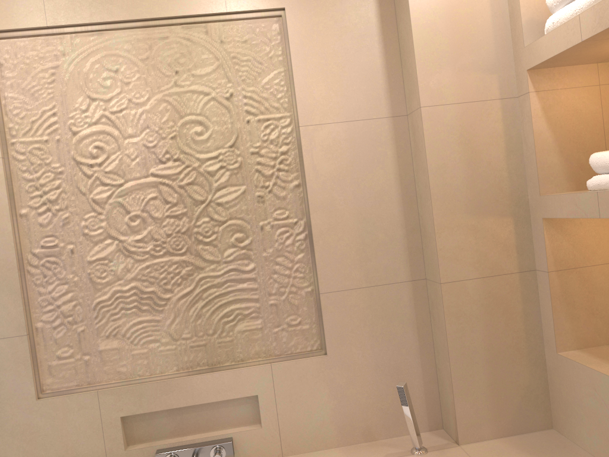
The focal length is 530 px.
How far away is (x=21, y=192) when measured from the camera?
1.91 m

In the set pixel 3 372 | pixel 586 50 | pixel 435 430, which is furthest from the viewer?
pixel 435 430

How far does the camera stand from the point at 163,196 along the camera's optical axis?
196 centimetres

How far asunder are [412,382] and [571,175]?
0.97m

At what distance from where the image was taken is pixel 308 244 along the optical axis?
2032 mm

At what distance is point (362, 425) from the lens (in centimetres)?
204

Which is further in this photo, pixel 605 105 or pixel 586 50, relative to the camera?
pixel 605 105

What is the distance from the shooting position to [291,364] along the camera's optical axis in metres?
2.01

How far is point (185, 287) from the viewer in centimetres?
199

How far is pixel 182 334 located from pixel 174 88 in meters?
0.92

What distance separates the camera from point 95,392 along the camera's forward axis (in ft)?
6.32

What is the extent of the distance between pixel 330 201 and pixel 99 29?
3.45 feet

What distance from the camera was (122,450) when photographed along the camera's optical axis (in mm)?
1943

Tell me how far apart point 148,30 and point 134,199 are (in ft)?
2.06

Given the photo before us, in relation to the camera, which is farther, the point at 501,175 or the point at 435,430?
the point at 435,430

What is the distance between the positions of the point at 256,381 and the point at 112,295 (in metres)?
0.63

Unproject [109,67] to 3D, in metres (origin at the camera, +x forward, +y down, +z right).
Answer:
(1.93, -0.59, -0.72)

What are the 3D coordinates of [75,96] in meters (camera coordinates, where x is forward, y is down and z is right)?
(1.92, -0.48, -0.83)

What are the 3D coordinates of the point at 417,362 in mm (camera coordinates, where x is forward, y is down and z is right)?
(2065, 525, 444)

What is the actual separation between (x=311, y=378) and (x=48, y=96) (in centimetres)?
143

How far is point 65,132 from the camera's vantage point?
1923 millimetres

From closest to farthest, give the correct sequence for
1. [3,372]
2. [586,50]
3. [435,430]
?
[586,50] → [3,372] → [435,430]
